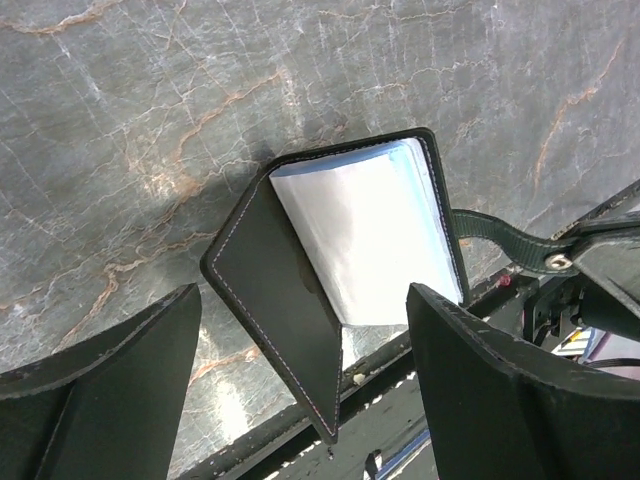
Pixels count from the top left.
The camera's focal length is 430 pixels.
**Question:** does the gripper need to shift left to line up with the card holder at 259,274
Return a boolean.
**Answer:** True

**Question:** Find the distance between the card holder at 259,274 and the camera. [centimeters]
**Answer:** The camera is 17cm from the card holder at 259,274.

